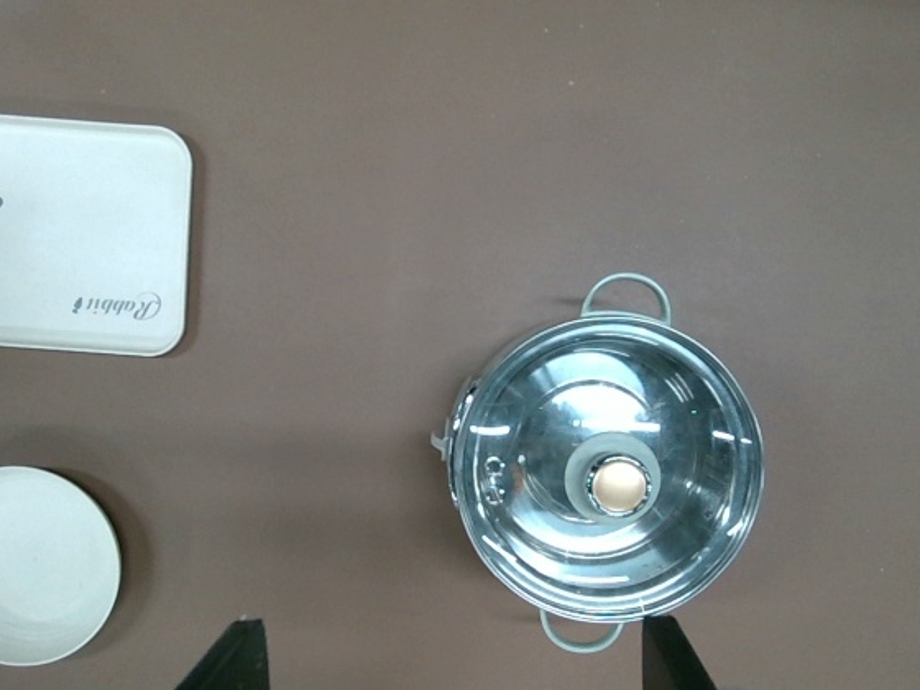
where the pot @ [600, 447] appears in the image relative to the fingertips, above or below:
above
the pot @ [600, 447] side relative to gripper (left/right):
right
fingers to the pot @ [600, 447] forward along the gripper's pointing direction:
294 mm
